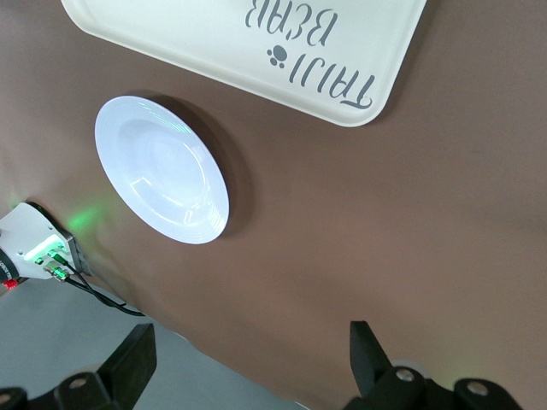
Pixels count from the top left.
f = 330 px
Input: What's the distance to the spot at (255, 248) from the camera position (cm)?
Output: 48.5 cm.
Input: What is the distance between the camera and the plate seen at (163, 171) (cm)?
Output: 46.7 cm.
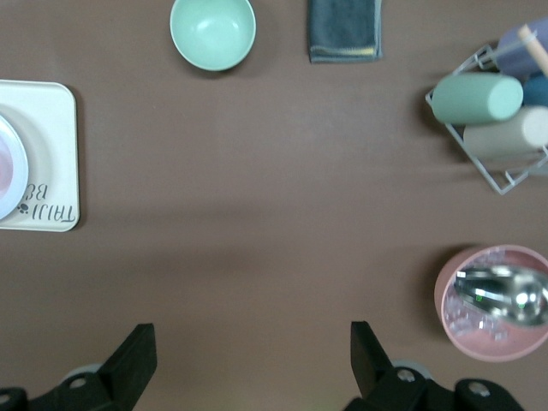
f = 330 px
Input: What's the distance to the mint bowl seen at (212, 32) from the camera position (cm)?
Output: 55.8 cm.
Input: What is the distance between the camera and the spot at (449, 326) (cm)?
Output: 58.1 cm.
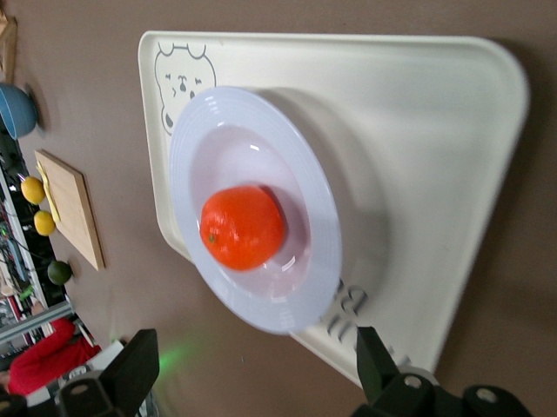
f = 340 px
Input: What's the distance to the orange seen at (244, 228) from the camera position (cm)?
Output: 27.6 cm.
Input: What is the distance between the camera and the spot at (345, 207) (cm)?
Output: 25.8 cm.
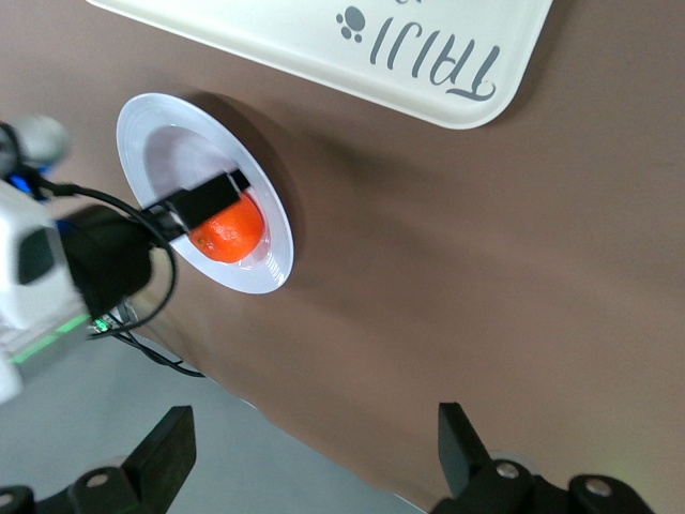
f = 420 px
Input: What's the distance to the spot at (409, 137) from the camera position (cm)?
Output: 28.2 cm.
Input: What is the distance between the camera and the orange seen at (230, 230) (cm)?
Output: 37.8 cm.
